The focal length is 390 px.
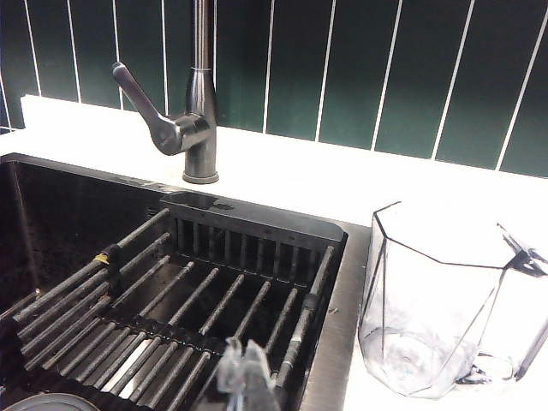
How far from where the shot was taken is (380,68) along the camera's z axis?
0.48 m

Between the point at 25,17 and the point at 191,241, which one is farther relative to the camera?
the point at 25,17

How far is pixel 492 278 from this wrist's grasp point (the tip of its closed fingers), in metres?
0.15

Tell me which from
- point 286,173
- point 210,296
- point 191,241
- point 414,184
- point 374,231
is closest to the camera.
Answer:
point 374,231

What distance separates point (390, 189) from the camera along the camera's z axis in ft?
1.73

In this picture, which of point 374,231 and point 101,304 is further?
point 101,304

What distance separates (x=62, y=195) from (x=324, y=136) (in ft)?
1.17

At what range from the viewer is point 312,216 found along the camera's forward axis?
444 millimetres

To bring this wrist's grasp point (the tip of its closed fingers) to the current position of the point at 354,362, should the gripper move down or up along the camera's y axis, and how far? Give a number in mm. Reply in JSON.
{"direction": "down", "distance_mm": 67}

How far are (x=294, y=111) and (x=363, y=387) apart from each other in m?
0.38

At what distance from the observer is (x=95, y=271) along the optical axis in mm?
344

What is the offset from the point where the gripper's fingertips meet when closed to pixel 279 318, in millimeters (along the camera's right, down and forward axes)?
(10, 76, 288)

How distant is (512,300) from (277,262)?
25.2 cm

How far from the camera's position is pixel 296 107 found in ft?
1.75

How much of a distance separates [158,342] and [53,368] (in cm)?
8.0

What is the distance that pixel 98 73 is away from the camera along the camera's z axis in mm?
602

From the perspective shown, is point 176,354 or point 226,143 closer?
point 176,354

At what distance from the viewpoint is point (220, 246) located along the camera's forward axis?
44.4 centimetres

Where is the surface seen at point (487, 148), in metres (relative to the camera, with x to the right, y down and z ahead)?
(0.258, -0.069, 0.484)

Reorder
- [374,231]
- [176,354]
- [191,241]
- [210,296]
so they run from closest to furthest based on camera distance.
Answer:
1. [374,231]
2. [176,354]
3. [210,296]
4. [191,241]

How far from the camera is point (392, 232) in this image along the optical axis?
0.792ft

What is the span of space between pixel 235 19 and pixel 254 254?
31.1cm

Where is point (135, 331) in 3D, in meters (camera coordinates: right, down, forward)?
(-0.129, 0.115, 0.351)

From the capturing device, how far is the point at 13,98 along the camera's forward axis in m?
0.67

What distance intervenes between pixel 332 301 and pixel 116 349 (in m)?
0.19

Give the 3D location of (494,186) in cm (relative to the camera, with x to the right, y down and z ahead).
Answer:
(26.9, -2.3, 48.8)

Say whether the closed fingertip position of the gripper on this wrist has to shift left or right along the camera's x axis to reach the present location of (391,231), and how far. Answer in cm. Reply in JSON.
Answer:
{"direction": "right", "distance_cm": 7.9}
